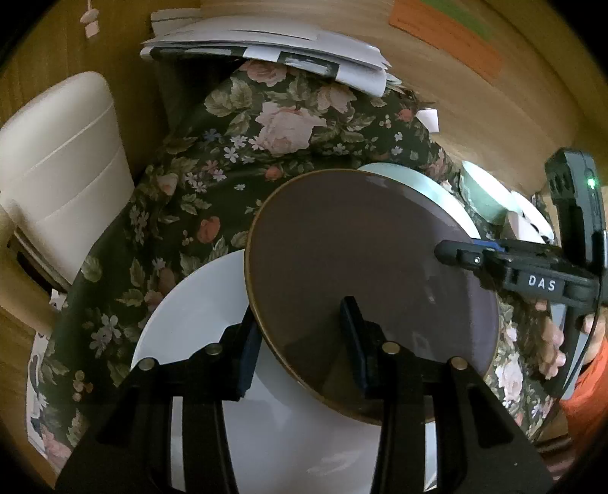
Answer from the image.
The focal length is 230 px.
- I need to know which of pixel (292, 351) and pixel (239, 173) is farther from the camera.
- Pixel (239, 173)
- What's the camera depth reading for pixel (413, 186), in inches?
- 10.4 in
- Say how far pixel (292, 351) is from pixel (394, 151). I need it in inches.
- 8.9 in
